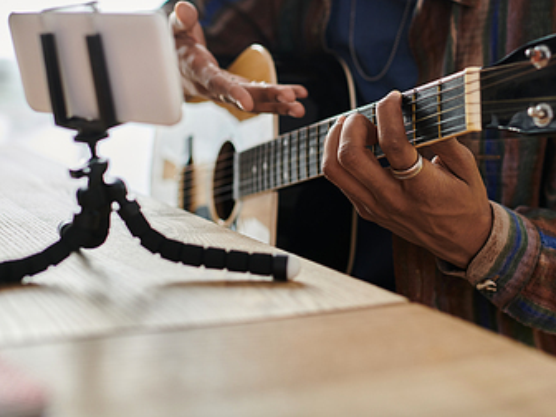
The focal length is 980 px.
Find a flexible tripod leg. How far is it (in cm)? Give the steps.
Pixel: (199, 252)
Edge pixels: (118, 214), (290, 278)
Span in pixels = sqrt((290 - 118)**2 + (278 - 214)**2) = 184 px
Actual span ~ 13.4 cm
Depth = focal length * actual span / span in pixels = 980 * 13.4 / 184 = 71.4 cm
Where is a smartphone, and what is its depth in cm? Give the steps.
Pixel: (123, 63)
Edge pixels: (12, 38), (179, 81)
Span in pixels = sqrt((179 - 12)**2 + (81 - 38)**2) = 172 px
Actual span ~ 12.6 cm
Depth = focal length * actual span / span in pixels = 980 * 12.6 / 172 = 71.8 cm
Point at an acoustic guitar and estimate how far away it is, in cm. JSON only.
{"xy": [450, 106], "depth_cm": 86.4}
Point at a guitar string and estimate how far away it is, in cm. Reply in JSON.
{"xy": [434, 115], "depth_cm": 88.0}
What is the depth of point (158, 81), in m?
0.704
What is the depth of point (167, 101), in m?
0.705
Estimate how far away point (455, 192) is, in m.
0.889
